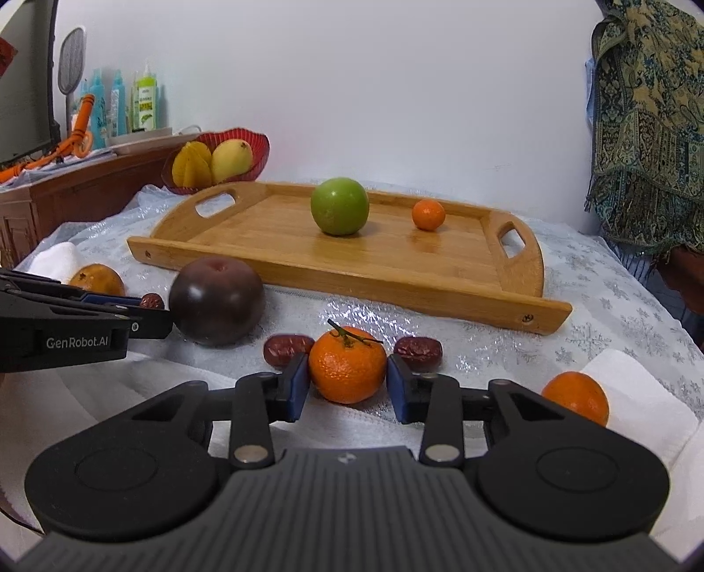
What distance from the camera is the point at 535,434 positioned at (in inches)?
2.25

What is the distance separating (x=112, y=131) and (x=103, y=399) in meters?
0.77

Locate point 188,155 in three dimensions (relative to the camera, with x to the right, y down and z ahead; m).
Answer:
(-0.263, -0.206, 0.466)

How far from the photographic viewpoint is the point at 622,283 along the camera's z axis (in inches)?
11.61

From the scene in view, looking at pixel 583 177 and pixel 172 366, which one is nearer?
pixel 172 366

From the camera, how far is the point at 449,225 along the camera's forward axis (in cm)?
37.5

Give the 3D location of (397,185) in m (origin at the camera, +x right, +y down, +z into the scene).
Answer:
(0.111, -0.218, 0.716)

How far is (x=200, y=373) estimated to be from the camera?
0.549 feet

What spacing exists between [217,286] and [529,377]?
7.69 inches

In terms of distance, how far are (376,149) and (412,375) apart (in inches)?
26.47

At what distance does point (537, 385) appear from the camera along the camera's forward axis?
0.540 feet

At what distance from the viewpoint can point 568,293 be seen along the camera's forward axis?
0.26 m

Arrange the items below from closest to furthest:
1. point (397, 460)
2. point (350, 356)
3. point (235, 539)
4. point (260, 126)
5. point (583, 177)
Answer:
point (235, 539), point (397, 460), point (350, 356), point (583, 177), point (260, 126)

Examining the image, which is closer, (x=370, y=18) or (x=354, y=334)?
(x=354, y=334)

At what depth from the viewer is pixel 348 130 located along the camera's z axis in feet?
2.25

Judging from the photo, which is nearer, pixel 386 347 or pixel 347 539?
pixel 347 539

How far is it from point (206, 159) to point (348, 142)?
1.100ft

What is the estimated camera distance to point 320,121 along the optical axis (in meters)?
0.69

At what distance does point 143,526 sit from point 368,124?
0.75 metres

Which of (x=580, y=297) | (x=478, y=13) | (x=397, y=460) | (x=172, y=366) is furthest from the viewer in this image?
(x=478, y=13)

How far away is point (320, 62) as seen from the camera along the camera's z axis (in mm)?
625

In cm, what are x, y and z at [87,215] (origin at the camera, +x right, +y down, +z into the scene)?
(-44.8, -11.3, 42.3)

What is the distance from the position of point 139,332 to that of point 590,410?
0.770ft
